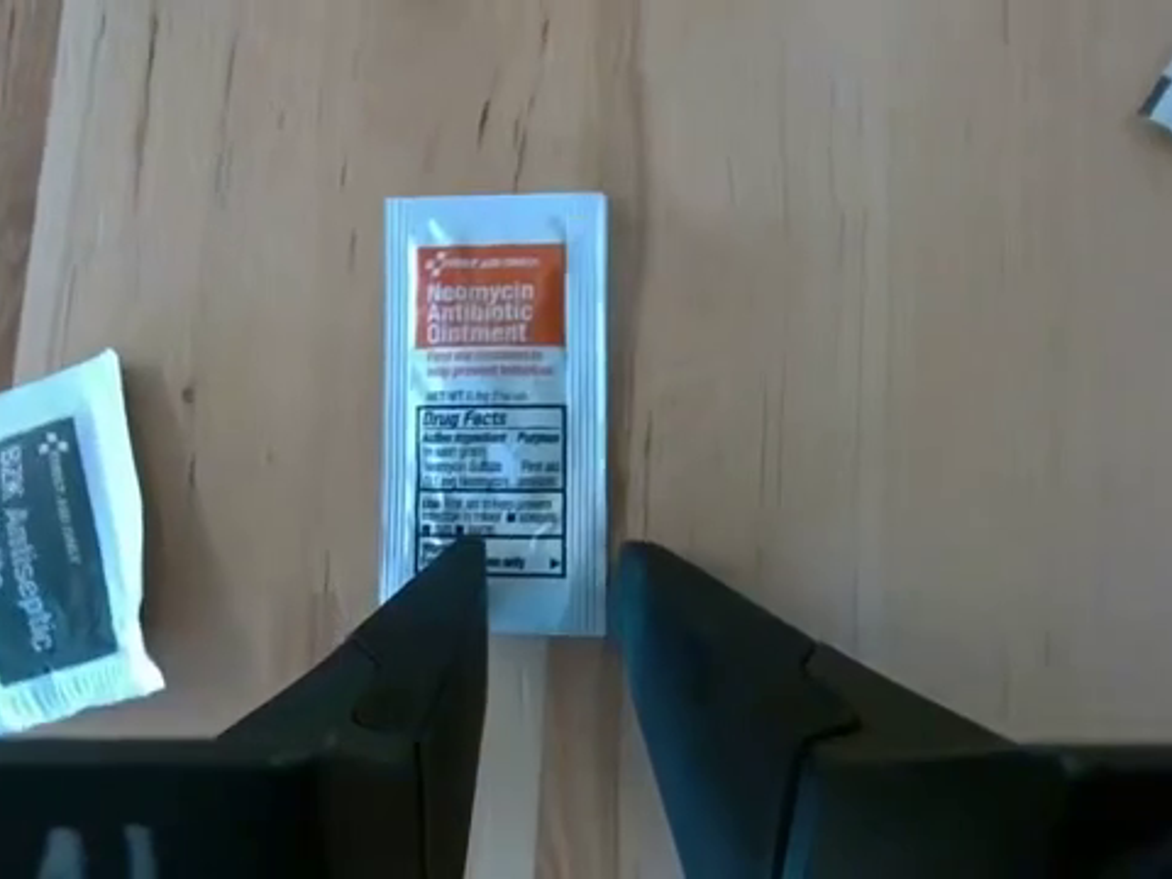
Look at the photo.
The camera sees the orange label at (491, 296) at a depth of 112mm.
The breadth of the orange label at (491, 296) is about 14mm.
The estimated length of the orange label at (491, 296) is 21mm.
